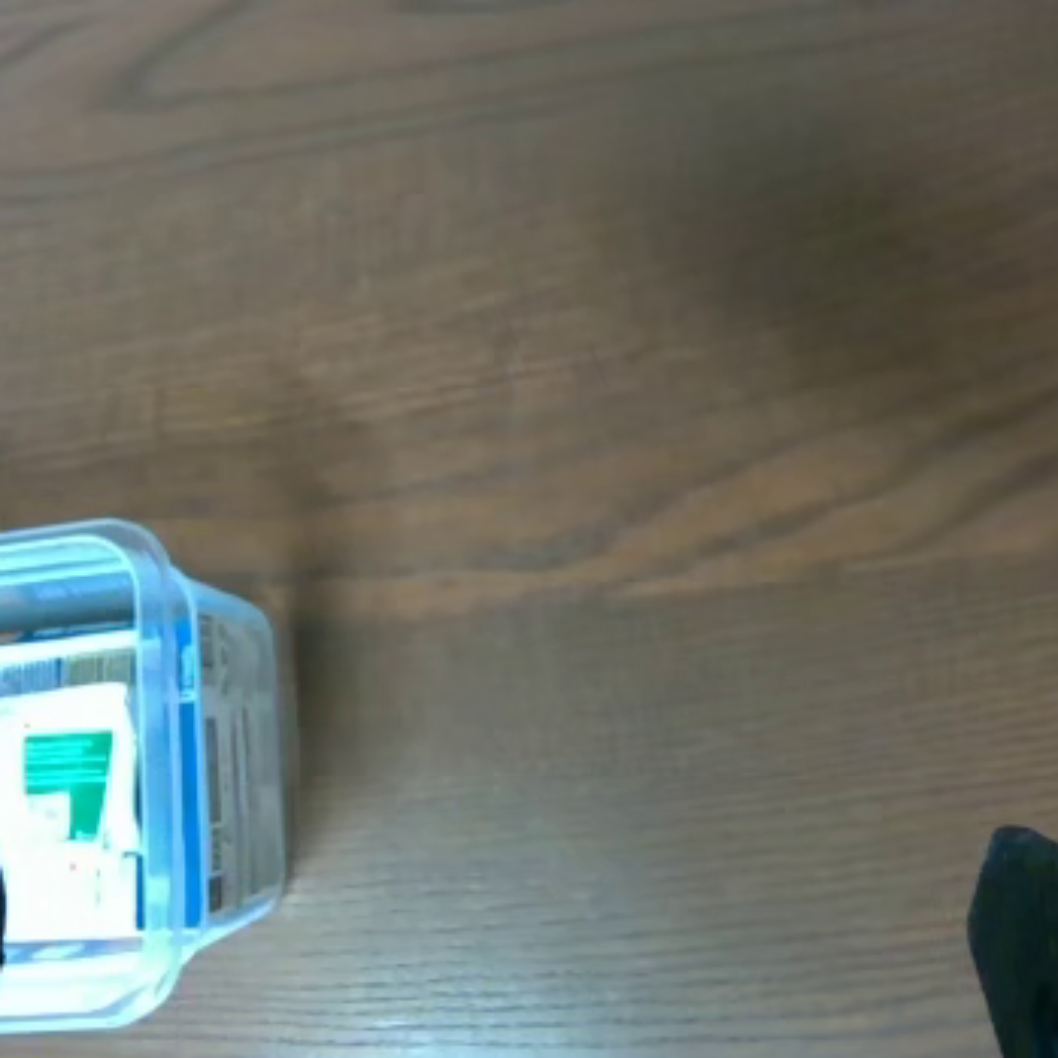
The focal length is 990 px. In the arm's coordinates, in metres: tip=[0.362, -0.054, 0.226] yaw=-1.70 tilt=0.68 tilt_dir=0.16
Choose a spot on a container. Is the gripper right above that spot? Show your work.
Container: pixel (86, 574)
Going straight down, the gripper lands at: (653, 801)
Error right in the image ≈ -0.162 m
Error up in the image ≈ 0.067 m
Image right, in the arm's axes = (cos(yaw), sin(yaw)) = (cos(-1.70), sin(-1.70)) = (-0.129, -0.992)
Image up, in the arm's axes = (-sin(yaw), cos(yaw)) = (0.992, -0.129)
Move = error right × image right + error up × image up = -0.162 × (-0.129, -0.992) + 0.067 × (0.992, -0.129) = (0.087, 0.152) m
Goal = tip + move = (0.362, -0.054) + (0.087, 0.152) = (0.449, 0.098) m
Distance to move = √(0.087² + 0.152²) = 0.175 m
Lined up (within 0.02 m)? 0.175 ≥ 0.02, so no
